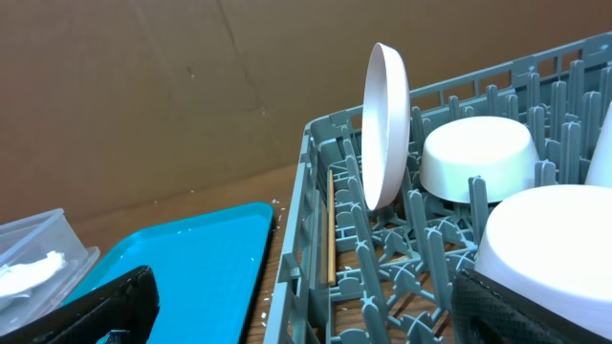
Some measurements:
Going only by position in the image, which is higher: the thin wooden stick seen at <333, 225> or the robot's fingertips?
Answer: the thin wooden stick seen at <333, 225>
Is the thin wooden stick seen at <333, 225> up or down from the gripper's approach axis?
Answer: down
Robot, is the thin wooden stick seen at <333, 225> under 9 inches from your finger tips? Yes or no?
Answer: no
